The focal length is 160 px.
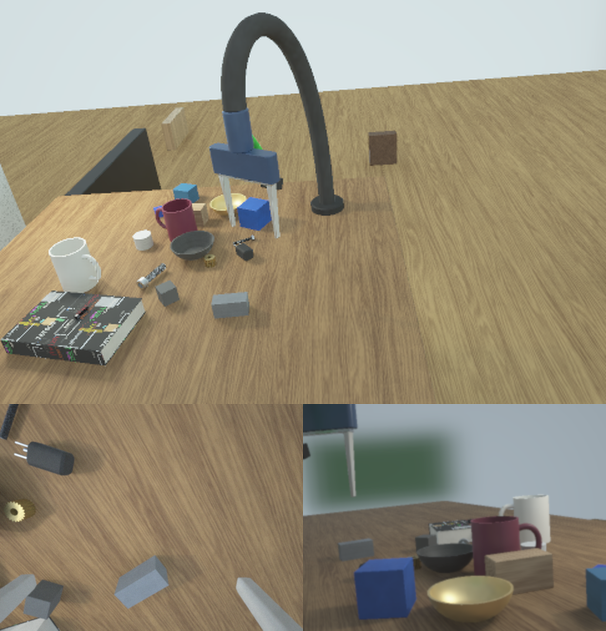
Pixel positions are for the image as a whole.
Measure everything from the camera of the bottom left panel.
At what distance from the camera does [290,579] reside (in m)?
0.246

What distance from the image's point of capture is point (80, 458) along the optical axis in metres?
0.195

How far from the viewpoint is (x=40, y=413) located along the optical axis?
0.594 ft

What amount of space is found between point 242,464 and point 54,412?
0.234 meters

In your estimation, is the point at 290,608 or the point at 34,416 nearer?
the point at 34,416

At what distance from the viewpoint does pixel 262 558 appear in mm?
235

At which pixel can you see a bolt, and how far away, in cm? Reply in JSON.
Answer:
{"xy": [8, 421], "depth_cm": 17.6}

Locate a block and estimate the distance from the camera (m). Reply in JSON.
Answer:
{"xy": [141, 582], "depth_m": 0.207}

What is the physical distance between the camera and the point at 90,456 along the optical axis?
7.65 inches

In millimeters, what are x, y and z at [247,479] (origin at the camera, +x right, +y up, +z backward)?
(124, 49, -202)

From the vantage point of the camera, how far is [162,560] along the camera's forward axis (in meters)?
0.237

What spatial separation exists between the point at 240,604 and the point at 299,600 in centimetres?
9.5

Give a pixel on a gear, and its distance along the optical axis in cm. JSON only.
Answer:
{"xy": [22, 508], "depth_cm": 19.3}

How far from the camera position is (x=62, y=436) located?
0.188m

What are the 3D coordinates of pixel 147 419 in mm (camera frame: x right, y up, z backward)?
(-5, 115, -182)

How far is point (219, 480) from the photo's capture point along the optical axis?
0.202 metres

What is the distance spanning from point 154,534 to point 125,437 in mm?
132

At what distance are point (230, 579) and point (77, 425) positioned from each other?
0.999 feet

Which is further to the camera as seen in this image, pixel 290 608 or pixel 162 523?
pixel 290 608

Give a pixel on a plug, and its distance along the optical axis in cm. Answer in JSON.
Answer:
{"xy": [48, 458], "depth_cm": 17.0}

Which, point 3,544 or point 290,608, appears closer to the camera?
point 3,544
